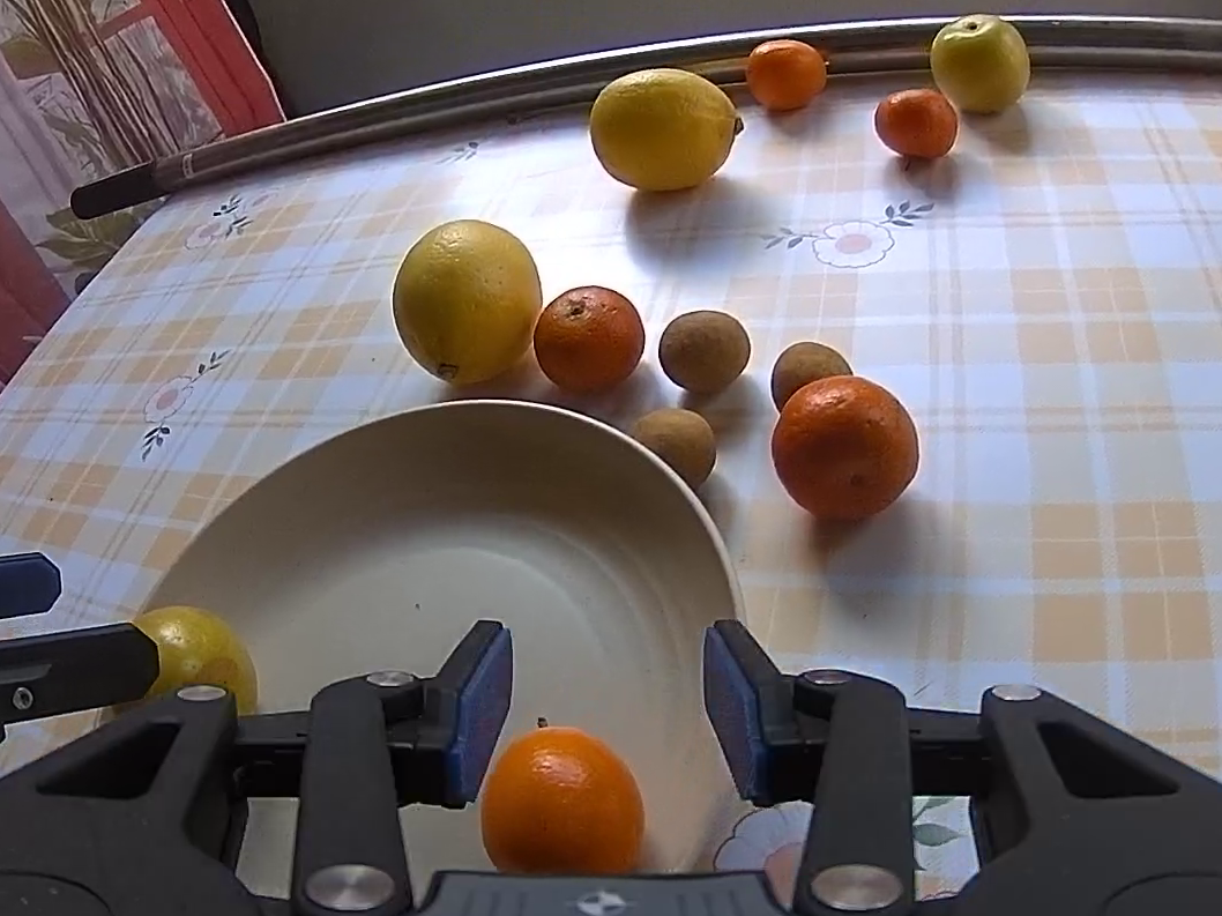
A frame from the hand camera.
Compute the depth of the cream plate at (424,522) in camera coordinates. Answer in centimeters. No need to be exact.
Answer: 27 cm
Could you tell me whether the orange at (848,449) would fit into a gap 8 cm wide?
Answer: yes
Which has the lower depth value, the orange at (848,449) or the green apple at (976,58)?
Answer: the orange
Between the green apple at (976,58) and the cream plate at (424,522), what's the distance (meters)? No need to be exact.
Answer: 0.30 m
